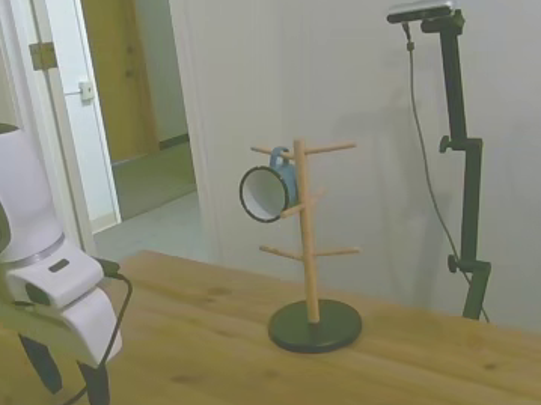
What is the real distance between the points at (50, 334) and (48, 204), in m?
0.15
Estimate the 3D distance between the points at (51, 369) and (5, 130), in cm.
32.1
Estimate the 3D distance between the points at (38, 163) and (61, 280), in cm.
12.0
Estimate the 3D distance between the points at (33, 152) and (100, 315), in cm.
17.7
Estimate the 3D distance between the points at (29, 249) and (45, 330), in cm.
10.8
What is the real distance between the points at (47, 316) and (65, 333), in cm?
3.2
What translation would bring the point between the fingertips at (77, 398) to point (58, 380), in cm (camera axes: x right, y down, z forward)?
-3.0, -1.4, 2.3
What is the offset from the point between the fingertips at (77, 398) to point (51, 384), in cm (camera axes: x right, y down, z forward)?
-3.6, -1.1, 1.6
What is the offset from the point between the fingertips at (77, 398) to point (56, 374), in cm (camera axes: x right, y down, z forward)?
-3.1, -2.3, 2.0
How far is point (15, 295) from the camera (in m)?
0.60
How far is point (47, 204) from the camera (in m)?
0.60
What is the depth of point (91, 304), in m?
0.59
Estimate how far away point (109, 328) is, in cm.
60.6
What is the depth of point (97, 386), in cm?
65.9
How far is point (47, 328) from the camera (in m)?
0.64
